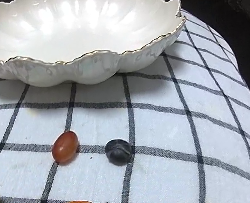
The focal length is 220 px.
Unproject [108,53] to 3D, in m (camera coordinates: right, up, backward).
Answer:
(-0.012, 0.039, -0.177)

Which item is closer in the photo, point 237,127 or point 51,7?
point 237,127

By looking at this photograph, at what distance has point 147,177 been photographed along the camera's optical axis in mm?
171

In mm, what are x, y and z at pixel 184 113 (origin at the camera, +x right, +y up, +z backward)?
(62, -10, -225)

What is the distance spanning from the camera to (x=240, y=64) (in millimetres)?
529

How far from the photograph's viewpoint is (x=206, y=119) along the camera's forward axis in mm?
221

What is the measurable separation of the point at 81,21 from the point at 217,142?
28.3cm

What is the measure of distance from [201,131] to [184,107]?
34mm

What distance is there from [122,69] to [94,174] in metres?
0.105

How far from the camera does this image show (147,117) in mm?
218

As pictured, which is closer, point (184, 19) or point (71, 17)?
point (184, 19)

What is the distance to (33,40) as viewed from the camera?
1.049 feet

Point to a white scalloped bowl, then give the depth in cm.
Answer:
[77, 69], 18.8 cm

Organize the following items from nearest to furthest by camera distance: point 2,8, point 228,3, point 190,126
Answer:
point 190,126 < point 2,8 < point 228,3

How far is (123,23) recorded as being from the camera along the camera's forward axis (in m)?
0.351

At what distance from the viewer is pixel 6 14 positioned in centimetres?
31.5

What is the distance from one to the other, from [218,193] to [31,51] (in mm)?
285

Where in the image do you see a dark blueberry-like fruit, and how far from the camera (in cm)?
(118, 151), 17.4 cm

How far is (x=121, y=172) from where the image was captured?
172 mm
